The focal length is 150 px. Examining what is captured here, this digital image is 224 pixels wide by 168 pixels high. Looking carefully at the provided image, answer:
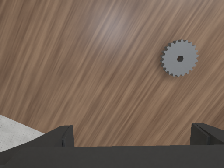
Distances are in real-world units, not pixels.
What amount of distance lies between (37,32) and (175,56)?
0.202 m

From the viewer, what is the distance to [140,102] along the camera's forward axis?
243mm

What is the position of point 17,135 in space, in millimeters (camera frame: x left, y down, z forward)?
(605, 330, 941)

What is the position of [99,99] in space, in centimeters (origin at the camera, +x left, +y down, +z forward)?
(2.0, 2.6, 23.9)

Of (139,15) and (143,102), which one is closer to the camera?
(139,15)

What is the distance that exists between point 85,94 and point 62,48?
7.7 centimetres

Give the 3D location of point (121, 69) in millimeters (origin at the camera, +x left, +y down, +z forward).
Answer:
(-15, -23, 227)

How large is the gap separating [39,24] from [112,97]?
149mm

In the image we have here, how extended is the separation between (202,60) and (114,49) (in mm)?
138

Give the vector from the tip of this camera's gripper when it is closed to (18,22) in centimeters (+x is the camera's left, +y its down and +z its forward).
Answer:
(14.4, -12.3, 9.5)

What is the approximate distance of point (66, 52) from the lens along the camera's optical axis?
216 millimetres

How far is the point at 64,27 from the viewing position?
207mm

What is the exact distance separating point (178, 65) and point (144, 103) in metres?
0.079

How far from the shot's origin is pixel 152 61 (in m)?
0.225

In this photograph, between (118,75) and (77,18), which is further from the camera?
(118,75)

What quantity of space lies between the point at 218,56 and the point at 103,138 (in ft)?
0.752

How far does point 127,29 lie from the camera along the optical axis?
21.1 centimetres

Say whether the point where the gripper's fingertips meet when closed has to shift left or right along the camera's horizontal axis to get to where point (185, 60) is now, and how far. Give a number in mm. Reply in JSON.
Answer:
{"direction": "right", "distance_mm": 94}

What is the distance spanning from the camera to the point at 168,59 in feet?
0.705

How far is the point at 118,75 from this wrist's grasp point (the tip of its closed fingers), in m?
0.132

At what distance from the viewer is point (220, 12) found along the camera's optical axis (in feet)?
0.687

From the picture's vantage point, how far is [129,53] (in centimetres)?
22.0

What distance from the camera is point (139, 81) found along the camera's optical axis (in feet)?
0.764
